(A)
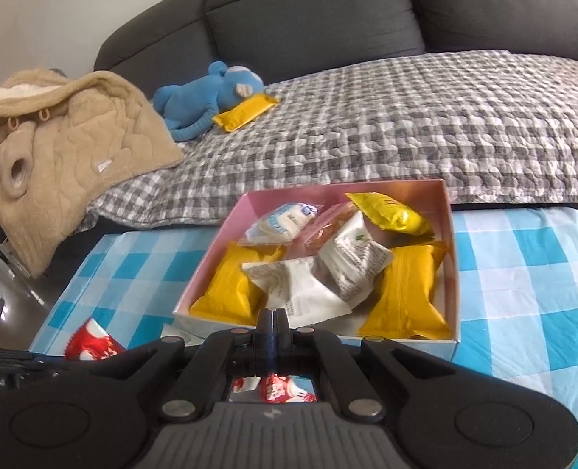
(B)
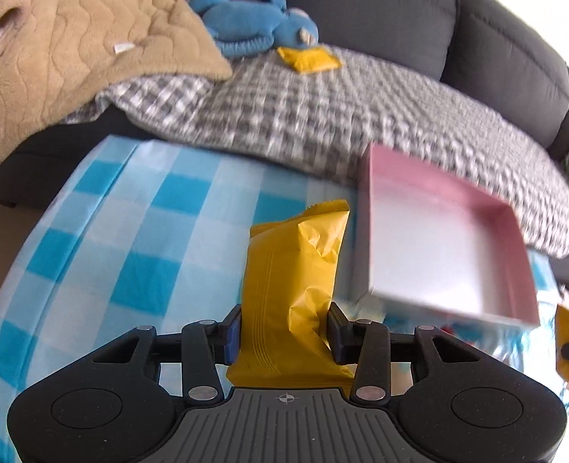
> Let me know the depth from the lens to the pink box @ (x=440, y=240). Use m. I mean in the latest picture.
0.320
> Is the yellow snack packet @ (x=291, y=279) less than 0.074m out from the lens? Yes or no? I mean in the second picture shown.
no
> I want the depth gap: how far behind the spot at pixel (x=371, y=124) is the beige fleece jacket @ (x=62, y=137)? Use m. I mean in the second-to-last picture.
0.273
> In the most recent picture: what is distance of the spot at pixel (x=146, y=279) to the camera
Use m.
0.232
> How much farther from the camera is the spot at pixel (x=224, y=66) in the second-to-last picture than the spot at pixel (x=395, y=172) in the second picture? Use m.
0.352
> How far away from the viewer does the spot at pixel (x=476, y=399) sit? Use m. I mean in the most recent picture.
0.048
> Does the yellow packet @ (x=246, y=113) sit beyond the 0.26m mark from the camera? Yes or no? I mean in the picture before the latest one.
yes
